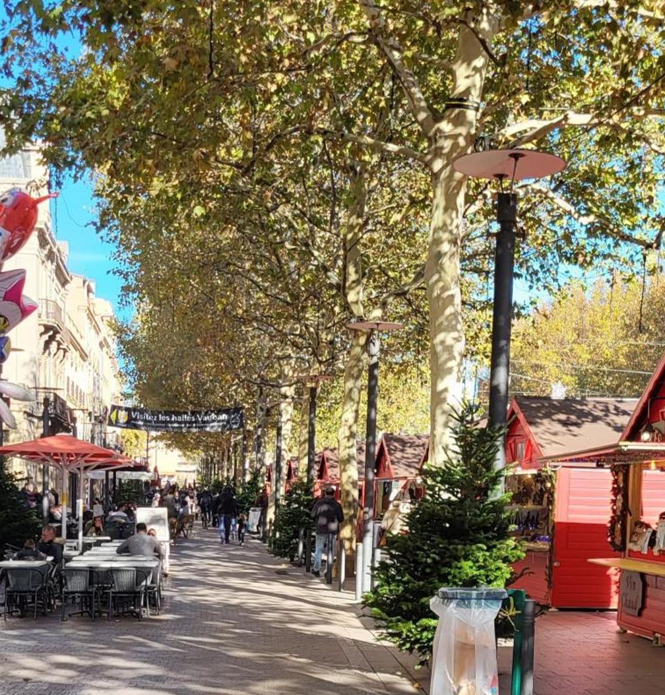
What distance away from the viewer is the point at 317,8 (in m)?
14.2

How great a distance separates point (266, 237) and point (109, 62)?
13.9 metres

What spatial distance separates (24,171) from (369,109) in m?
36.9

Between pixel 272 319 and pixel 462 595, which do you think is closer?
pixel 462 595

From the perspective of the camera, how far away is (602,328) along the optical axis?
52.1 m

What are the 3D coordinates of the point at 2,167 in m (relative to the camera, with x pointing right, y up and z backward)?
(-15.58, 8.45, -49.58)

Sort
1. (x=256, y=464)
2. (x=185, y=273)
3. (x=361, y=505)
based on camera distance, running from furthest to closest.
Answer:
(x=256, y=464)
(x=185, y=273)
(x=361, y=505)

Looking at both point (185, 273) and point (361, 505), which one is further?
point (185, 273)

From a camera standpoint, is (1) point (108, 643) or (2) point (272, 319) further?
(2) point (272, 319)

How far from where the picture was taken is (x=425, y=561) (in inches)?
398

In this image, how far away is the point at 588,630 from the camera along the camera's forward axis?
15323mm

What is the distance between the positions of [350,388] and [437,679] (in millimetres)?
16218

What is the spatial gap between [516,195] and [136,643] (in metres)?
6.92

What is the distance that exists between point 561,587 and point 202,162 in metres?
9.45

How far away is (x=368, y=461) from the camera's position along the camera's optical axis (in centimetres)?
1900

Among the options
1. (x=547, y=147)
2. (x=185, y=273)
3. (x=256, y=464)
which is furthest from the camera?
(x=256, y=464)

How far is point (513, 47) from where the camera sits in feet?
44.8

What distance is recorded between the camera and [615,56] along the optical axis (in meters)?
13.4

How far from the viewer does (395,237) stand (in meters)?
26.9

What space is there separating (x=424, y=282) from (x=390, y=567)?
43.1 feet

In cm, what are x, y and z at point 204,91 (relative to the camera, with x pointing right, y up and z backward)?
(-154, 305, -1277)

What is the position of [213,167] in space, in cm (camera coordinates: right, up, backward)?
(-189, 283, -1672)

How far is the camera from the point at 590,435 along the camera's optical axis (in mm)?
19198
